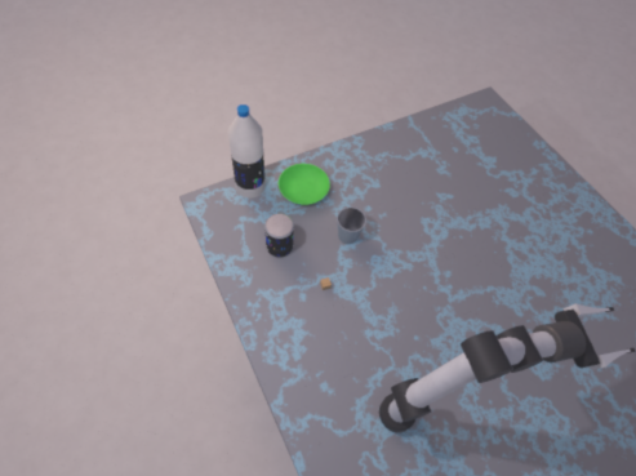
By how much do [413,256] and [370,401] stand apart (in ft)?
1.33

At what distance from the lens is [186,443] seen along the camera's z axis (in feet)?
5.15

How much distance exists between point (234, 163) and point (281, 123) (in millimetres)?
1151

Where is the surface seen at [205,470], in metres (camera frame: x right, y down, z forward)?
(-0.360, 0.741, 1.533)

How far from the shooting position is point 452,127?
1551mm

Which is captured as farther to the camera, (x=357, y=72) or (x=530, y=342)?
(x=357, y=72)

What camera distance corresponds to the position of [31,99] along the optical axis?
7.558 feet

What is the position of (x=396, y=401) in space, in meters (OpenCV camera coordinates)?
(0.155, 0.323, 0.946)

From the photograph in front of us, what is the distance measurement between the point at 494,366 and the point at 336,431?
0.44m

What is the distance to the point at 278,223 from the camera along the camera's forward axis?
1184 millimetres

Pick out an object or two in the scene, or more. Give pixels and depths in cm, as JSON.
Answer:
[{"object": "can", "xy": [279, 235], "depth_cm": 116.7}, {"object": "cup", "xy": [350, 222], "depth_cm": 129.9}, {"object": "bowl", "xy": [303, 183], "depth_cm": 138.6}, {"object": "bottle", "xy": [247, 154], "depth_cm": 118.6}]

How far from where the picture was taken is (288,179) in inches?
54.42

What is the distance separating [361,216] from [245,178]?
0.33 m

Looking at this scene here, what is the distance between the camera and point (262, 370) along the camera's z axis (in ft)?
3.63

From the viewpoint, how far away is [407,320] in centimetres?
119.2

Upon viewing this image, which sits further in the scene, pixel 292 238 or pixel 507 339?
pixel 292 238

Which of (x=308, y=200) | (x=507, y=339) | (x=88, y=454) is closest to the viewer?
(x=507, y=339)

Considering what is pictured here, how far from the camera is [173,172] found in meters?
2.13
